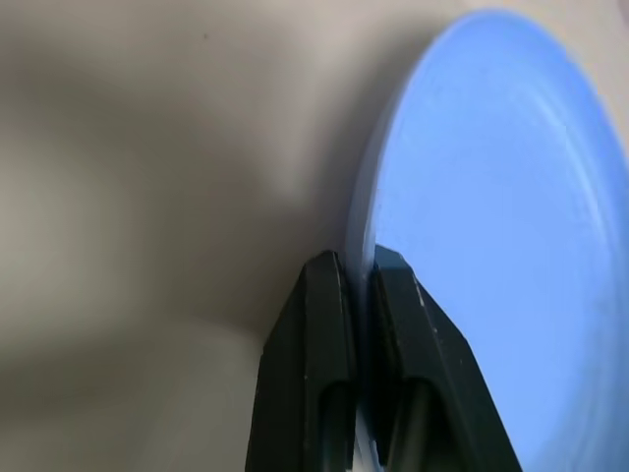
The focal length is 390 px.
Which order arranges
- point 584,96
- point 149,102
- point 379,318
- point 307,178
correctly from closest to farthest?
point 379,318, point 149,102, point 307,178, point 584,96

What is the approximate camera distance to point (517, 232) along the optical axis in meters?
0.16

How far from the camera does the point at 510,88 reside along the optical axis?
157 millimetres

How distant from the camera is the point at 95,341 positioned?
78mm

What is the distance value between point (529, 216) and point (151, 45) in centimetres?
16.2

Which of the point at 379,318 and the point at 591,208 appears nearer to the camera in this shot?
the point at 379,318

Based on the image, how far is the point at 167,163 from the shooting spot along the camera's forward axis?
9.1 centimetres

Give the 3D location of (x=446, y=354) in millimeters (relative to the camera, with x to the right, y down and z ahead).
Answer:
(23, 20, 64)

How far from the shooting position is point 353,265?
0.08 meters

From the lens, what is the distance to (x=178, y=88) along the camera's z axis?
9.4 cm

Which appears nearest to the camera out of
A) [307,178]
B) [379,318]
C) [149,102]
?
[379,318]

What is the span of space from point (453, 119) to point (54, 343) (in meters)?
0.13

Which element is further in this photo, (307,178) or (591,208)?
(591,208)

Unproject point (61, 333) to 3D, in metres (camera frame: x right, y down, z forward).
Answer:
(-0.048, 0.019, 0.075)

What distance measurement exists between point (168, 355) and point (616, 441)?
0.632 feet

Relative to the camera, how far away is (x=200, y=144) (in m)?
0.10

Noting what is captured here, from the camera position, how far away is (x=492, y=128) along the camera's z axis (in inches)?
6.03

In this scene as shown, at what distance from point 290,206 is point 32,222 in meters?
0.06

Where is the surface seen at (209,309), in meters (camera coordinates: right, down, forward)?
(-0.023, 0.018, 0.092)

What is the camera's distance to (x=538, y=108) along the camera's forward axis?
17.2cm

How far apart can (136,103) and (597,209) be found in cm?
21.3

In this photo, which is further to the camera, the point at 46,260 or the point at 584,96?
the point at 584,96

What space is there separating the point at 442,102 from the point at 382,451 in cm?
10.6
